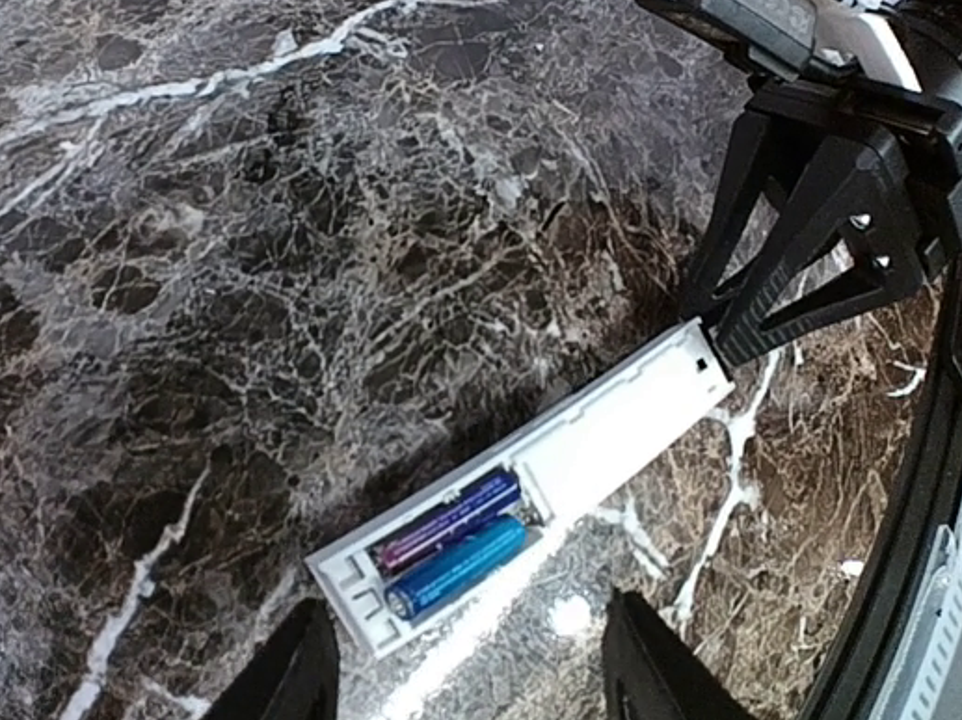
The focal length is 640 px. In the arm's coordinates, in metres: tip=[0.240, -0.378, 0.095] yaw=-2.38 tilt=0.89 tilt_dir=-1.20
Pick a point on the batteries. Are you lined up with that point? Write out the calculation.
Batteries: at (454, 542)
Where the gripper would land, going straight down: (370, 593)
Gap right in the image ≈ 0.021 m
Gap up in the image ≈ 0.013 m
Image right, in the arm's axes = (cos(yaw), sin(yaw)) = (cos(-2.38), sin(-2.38)) = (-0.724, -0.690)
Image up, in the arm's axes = (-sin(yaw), cos(yaw)) = (0.690, -0.724)
Move = gap right * image right + gap up * image up = 0.021 * (-0.724, -0.690) + 0.013 * (0.690, -0.724) = (-0.006, -0.024) m
Target = tip + move = (0.240, -0.378) + (-0.006, -0.024) = (0.234, -0.402) m
Length of the move = sqrt((-0.006)^2 + (-0.024)^2) = 0.025 m
Lined up (within 0.02 m)? 0.025 >= 0.02, so no
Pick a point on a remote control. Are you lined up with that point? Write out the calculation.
Remote control: at (622, 425)
Where the gripper would land, going straight down: (370, 593)
Gap right in the image ≈ 0.075 m
Gap up in the image ≈ 0.046 m
Image right, in the arm's axes = (cos(yaw), sin(yaw)) = (cos(-2.38), sin(-2.38)) = (-0.724, -0.690)
Image up, in the arm's axes = (-sin(yaw), cos(yaw)) = (0.690, -0.724)
Move = gap right * image right + gap up * image up = 0.075 * (-0.724, -0.690) + 0.046 * (0.690, -0.724) = (-0.023, -0.085) m
Target = tip + move = (0.240, -0.378) + (-0.023, -0.085) = (0.217, -0.463) m
Length of the move = sqrt((-0.023)^2 + (-0.085)^2) = 0.088 m
Lined up (within 0.02 m)? 0.088 >= 0.02, so no
